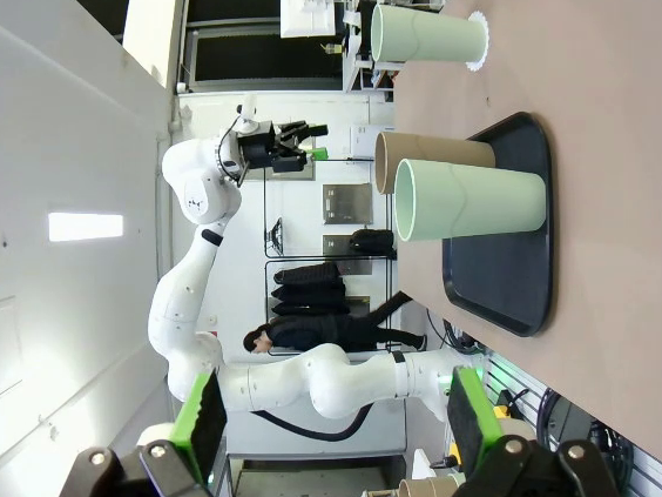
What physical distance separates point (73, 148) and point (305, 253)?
8.468 ft

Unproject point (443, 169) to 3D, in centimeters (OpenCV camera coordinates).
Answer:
(11.1, -7.8, 41.0)

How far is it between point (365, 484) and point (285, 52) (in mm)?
5062

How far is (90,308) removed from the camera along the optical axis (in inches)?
107.15

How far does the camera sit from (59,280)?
2317 mm

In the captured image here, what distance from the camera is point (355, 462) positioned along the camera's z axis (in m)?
4.918

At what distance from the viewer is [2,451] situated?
1483 millimetres

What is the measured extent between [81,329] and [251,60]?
337.2 cm

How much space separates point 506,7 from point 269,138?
47.3 centimetres

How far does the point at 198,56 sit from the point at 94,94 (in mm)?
1947

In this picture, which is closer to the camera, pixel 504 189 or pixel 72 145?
pixel 504 189

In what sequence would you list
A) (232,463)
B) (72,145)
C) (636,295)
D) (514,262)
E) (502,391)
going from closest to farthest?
1. (636,295)
2. (514,262)
3. (502,391)
4. (72,145)
5. (232,463)

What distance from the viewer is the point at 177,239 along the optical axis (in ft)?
14.822

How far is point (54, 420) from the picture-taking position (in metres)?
1.999

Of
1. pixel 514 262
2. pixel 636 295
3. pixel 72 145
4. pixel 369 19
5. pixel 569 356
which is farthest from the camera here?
pixel 369 19

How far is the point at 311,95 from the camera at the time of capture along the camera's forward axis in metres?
4.451

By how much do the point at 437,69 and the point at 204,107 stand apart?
4.211 meters

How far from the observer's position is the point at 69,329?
2.387 meters

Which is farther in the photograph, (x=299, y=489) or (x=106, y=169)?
(x=299, y=489)

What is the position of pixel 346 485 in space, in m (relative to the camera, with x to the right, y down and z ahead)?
(0.194, 2.766, 4.459)

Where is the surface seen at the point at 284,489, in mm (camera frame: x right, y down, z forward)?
(-536, 2815, 4433)

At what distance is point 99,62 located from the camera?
9.104 ft

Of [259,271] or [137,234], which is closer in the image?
[137,234]
